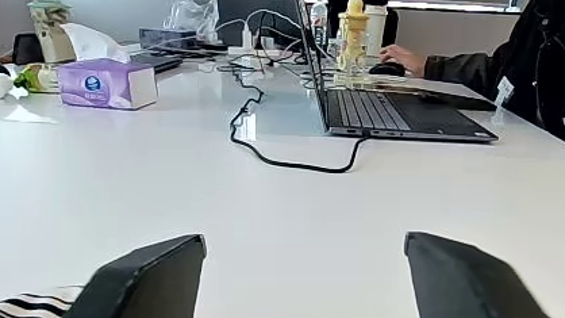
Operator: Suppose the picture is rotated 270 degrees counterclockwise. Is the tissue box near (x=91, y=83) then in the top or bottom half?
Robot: top
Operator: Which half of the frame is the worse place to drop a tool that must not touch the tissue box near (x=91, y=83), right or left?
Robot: left
